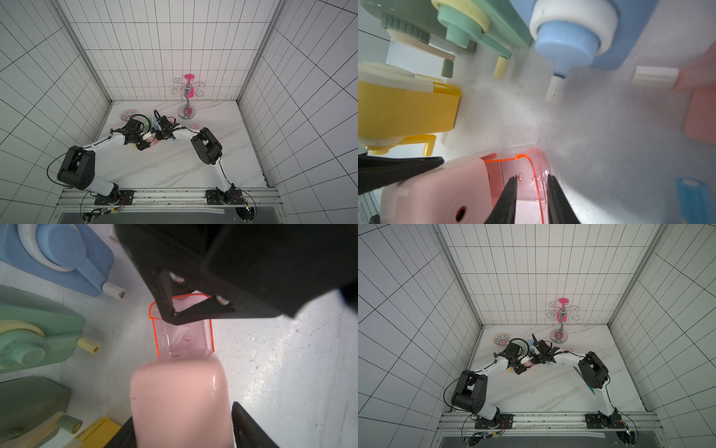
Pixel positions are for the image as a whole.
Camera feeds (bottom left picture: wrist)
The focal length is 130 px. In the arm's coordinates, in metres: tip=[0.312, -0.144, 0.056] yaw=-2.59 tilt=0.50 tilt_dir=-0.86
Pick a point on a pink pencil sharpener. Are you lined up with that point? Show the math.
Pink pencil sharpener: at (180, 402)
Going straight down, the gripper lands at: (188, 387)
Error right in the image ≈ 0.002 m
Error up in the image ≈ 0.022 m, after correcting for the viewing angle (in raw pixels, the point is below the landing spot)
Image right, in the arm's axes = (cos(yaw), sin(yaw)) = (cos(-2.59), sin(-2.59)) = (-0.852, -0.524)
Image up, in the arm's axes = (-sin(yaw), cos(yaw)) = (0.524, -0.852)
Move = error right · image right + error up · image up = 0.002 · (-0.852, -0.524) + 0.022 · (0.524, -0.852) = (0.010, -0.020) m
Goal = tip + move = (0.312, -0.144) + (0.010, -0.020) = (0.322, -0.164) m
Distance to move = √(0.010² + (-0.020)²) = 0.022 m
Lined up (within 0.02 m)? 0.022 ≥ 0.02, so no
